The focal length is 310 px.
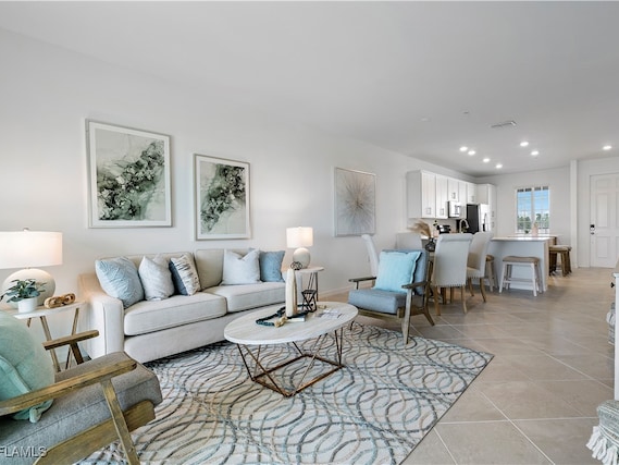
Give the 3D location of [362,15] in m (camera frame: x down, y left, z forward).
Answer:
(-1.60, -0.40, 2.31)

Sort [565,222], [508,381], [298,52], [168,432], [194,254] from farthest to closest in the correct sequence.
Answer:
[565,222] → [194,254] → [298,52] → [508,381] → [168,432]

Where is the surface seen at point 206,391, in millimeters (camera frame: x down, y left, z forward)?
(1100, 713, 2197)

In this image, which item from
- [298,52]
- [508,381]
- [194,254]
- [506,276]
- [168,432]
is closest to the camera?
[168,432]

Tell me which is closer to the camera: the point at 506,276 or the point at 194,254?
the point at 194,254

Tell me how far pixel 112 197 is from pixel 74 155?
46cm

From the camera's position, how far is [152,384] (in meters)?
1.48

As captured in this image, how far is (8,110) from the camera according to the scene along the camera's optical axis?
101 inches

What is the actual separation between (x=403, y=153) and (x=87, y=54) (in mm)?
5376

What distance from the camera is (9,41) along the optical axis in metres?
2.57

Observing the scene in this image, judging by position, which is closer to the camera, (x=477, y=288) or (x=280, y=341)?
(x=280, y=341)

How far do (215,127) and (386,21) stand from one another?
89.7 inches

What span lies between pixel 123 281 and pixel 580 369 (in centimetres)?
365

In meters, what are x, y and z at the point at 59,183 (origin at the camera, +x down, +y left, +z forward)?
(-0.42, 2.15, 2.78)

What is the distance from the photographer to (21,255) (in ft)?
7.26

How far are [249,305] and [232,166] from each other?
70.2 inches

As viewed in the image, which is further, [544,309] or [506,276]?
[506,276]

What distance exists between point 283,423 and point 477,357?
1.74m

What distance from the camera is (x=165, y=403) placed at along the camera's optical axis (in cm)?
207

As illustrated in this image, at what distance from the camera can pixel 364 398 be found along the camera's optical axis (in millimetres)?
2020

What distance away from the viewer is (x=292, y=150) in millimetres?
4664

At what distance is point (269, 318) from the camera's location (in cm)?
236

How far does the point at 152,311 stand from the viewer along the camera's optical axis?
2.53 m
